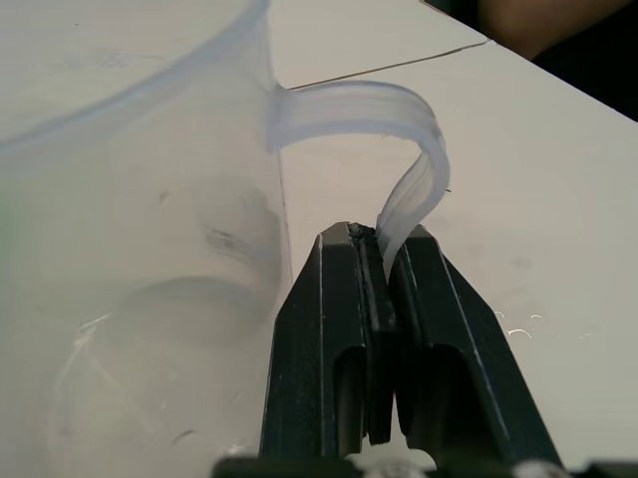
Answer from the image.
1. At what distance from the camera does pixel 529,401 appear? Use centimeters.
The camera is 5.9 centimeters from pixel 529,401.
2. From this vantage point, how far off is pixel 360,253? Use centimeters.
About 7.1 centimeters from the camera.
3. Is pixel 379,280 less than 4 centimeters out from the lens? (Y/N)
N
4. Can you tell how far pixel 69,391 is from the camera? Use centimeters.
Depth: 12.3 centimeters.
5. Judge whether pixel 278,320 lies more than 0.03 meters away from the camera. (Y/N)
Y
